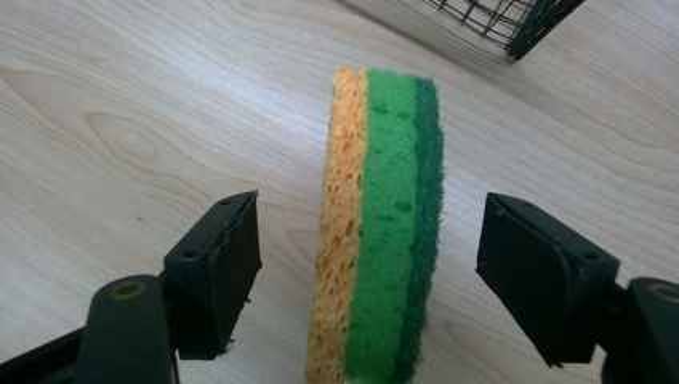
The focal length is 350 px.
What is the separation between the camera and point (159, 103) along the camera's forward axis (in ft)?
0.612

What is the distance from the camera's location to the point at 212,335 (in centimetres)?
7.1

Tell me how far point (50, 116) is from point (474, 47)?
0.232m

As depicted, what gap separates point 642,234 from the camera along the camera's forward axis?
0.172 metres

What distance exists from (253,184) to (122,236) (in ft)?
0.243

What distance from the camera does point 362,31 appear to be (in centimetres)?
18.6

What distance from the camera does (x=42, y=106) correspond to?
18.9cm

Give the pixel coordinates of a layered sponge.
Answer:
[385,160]

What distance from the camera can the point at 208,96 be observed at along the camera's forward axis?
18.6 centimetres

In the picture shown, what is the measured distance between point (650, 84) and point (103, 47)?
11.49 inches

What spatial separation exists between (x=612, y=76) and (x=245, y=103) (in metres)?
0.192

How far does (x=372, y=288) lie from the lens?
0.255 feet

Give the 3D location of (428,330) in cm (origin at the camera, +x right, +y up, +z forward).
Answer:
(4.4, -6.8, 17.1)

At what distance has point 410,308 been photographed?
7.7cm

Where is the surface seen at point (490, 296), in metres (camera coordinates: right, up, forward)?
(0.075, -0.052, 0.172)
